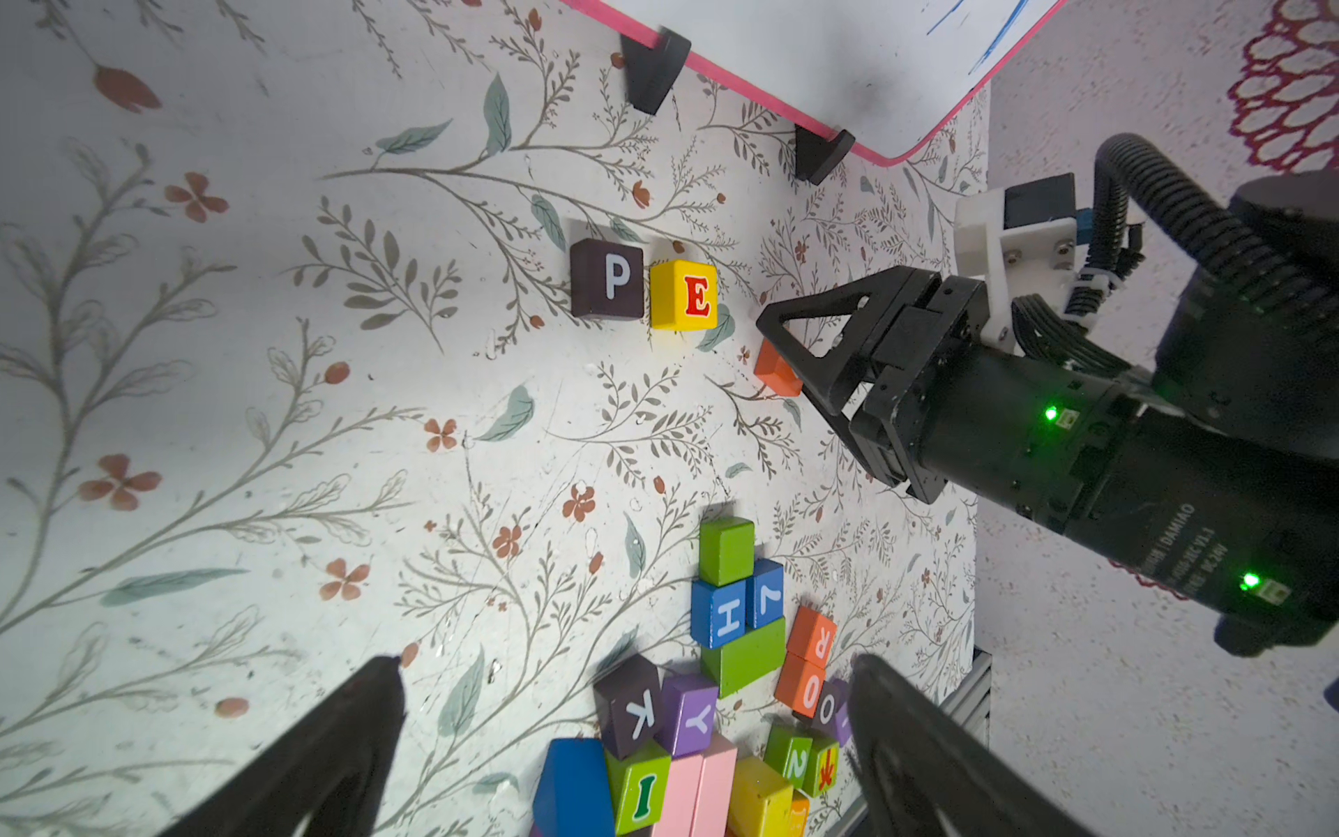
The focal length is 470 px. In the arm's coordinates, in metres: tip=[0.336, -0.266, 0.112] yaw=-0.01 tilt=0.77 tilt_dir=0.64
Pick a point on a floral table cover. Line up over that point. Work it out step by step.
Floral table cover: pixel (332, 457)
Spot straight below the gripper: (471, 543)
Error right in the image: about -0.044 m
Error up in the image: about 0.036 m
Image right, in the arm's axes = (cos(yaw), sin(yaw)) = (cos(-0.01), sin(-0.01)) = (1.000, -0.010)
Image up, in the arm's axes = (-sin(yaw), cos(yaw)) = (0.010, 1.000)
Move = error right * image right + error up * image up = -0.044 * (1.000, -0.010) + 0.036 * (0.010, 1.000) = (-0.044, 0.036) m
Goal = tip + move = (0.336, -0.266) + (-0.044, 0.036) = (0.292, -0.230) m
Length of the move = sqrt((-0.044)^2 + 0.036^2) = 0.057 m
Lined up to begin with (within 0.02 m)? 0.057 >= 0.02, so no
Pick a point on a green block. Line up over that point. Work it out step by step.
Green block: pixel (746, 658)
Spot straight below the gripper: (471, 543)
Error right in the image: about 0.152 m
Error up in the image: about -0.087 m
Image right, in the arm's axes = (cos(yaw), sin(yaw)) = (cos(-0.01), sin(-0.01)) = (1.000, -0.010)
Image up, in the arm's axes = (-sin(yaw), cos(yaw)) = (0.010, 1.000)
Move = error right * image right + error up * image up = 0.152 * (1.000, -0.010) + (-0.087) * (0.010, 1.000) = (0.151, -0.089) m
Goal = tip + move = (0.336, -0.266) + (0.151, -0.089) = (0.487, -0.355) m
Length of the move = sqrt(0.151^2 + (-0.089)^2) = 0.175 m
Lined up to begin with (within 0.02 m)? 0.175 >= 0.02, so no
